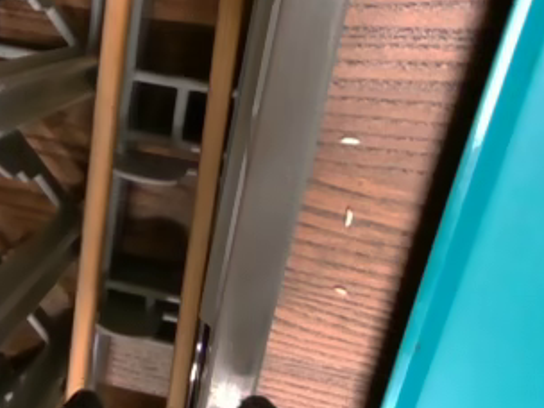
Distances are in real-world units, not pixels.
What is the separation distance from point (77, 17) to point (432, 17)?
0.351ft

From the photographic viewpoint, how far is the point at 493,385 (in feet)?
0.72

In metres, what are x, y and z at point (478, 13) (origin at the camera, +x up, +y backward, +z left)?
(0.056, -0.183, -0.059)

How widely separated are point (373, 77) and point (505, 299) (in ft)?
0.29

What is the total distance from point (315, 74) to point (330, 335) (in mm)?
122

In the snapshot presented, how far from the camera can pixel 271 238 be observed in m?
0.13

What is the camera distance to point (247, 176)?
0.13m

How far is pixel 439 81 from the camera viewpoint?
0.621 ft

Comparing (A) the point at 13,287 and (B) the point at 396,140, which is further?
(B) the point at 396,140

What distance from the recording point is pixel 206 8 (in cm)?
18.0

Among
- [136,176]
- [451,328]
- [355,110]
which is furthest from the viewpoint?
[451,328]

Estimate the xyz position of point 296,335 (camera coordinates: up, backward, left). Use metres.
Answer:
(-0.048, -0.218, -0.008)

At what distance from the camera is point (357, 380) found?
22.4 cm

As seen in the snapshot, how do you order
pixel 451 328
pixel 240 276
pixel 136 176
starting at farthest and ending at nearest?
pixel 451 328, pixel 136 176, pixel 240 276

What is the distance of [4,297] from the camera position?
0.430 ft

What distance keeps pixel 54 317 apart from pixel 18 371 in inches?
1.16

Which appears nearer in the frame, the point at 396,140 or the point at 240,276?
the point at 240,276

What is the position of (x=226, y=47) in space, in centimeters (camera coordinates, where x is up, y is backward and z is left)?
(3.7, -13.9, 1.1)

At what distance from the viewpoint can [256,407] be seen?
87 millimetres

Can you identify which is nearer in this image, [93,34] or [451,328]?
[93,34]

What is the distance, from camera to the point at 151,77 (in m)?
0.17

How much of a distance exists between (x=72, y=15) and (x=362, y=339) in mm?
149
